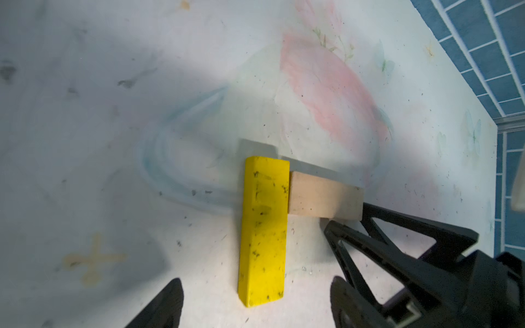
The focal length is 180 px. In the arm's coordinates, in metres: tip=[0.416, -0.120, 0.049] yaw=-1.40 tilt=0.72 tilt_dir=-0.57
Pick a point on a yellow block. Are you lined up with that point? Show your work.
Yellow block: pixel (267, 175)
Spot straight below the gripper: (232, 258)
Offset right in the image ≈ 0.021 m
Offset up in the image ≈ 0.051 m
Image right, in the arm's axes = (cos(yaw), sin(yaw)) = (cos(-1.40), sin(-1.40)) = (0.170, -0.985)
Image up, in the arm's axes = (-sin(yaw), cos(yaw)) = (0.985, 0.170)
Move = offset right × image right + offset up × image up = 0.021 × (0.170, -0.985) + 0.051 × (0.985, 0.170) = (0.054, -0.012) m
Goal = tip + move = (0.416, -0.120) + (0.054, -0.012) = (0.470, -0.132) m
Length of the move = √(0.054² + (-0.012)²) = 0.055 m
Lined up (within 0.02 m)? 0.055 ≥ 0.02, so no
